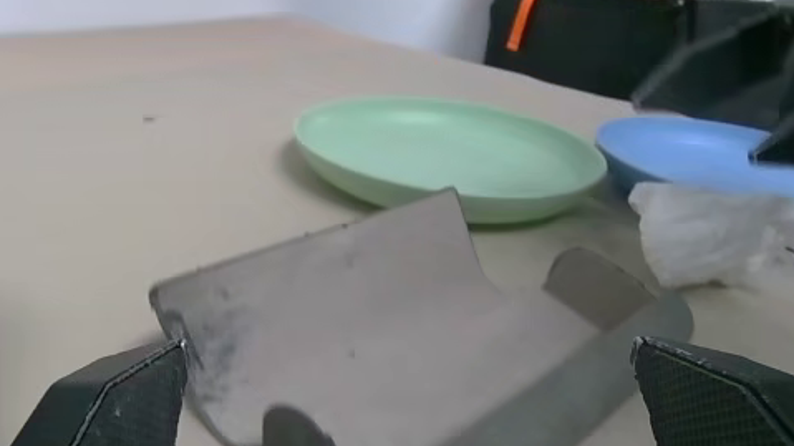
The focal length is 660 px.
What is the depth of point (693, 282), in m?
0.305
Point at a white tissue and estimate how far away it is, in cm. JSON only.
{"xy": [703, 236], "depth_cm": 29.6}
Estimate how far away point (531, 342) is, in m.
0.244
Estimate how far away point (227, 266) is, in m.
0.212
